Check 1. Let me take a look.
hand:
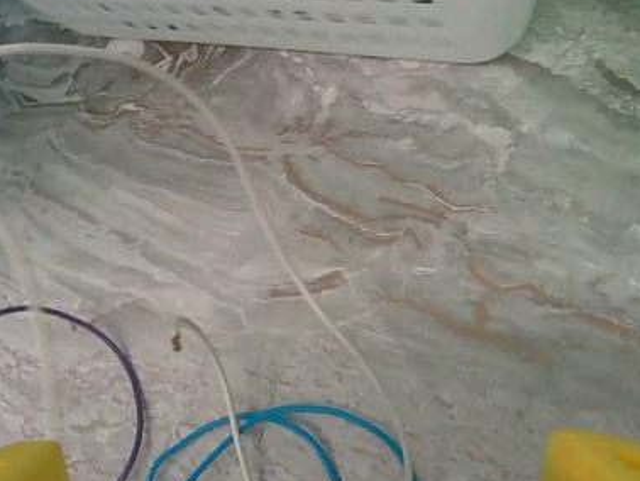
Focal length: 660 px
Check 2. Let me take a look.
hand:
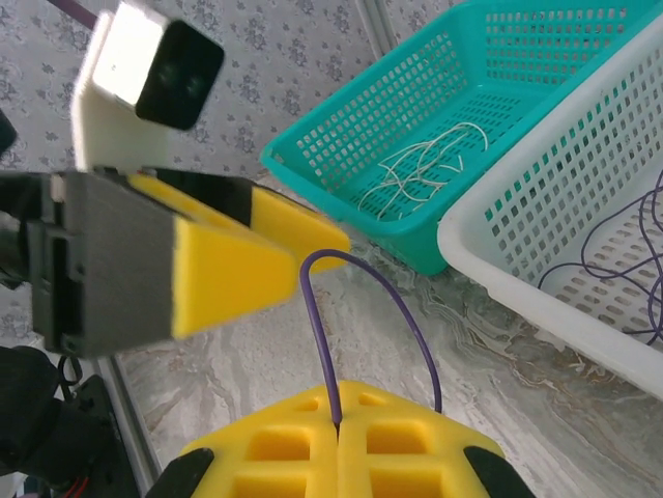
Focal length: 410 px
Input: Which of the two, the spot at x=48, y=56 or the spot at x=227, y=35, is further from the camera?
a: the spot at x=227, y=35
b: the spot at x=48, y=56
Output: a: the spot at x=227, y=35
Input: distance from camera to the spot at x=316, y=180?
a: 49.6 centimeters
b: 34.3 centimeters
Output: a: 49.6 centimeters
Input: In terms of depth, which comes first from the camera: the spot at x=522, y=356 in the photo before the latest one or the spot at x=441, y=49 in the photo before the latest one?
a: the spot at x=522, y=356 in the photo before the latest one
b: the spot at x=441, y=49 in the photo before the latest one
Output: a: the spot at x=522, y=356 in the photo before the latest one
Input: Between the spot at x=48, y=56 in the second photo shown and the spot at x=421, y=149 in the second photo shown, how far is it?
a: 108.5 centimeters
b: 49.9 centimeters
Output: b: 49.9 centimeters
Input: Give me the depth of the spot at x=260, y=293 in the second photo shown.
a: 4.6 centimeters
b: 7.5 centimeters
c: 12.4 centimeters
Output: c: 12.4 centimeters
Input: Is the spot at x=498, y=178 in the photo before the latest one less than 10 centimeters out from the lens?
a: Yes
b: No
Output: b: No
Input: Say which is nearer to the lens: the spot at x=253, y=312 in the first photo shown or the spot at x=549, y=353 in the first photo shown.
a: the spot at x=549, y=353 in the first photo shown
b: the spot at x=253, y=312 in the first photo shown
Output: a: the spot at x=549, y=353 in the first photo shown
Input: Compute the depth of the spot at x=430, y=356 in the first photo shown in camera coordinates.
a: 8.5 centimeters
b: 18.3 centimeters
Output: b: 18.3 centimeters
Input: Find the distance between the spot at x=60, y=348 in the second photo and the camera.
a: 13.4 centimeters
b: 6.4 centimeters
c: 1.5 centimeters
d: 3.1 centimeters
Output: a: 13.4 centimeters
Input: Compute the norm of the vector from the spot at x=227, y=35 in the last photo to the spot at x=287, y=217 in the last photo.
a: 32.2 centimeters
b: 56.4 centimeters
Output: b: 56.4 centimeters
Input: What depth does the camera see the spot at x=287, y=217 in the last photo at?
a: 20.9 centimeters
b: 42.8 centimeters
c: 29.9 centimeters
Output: a: 20.9 centimeters
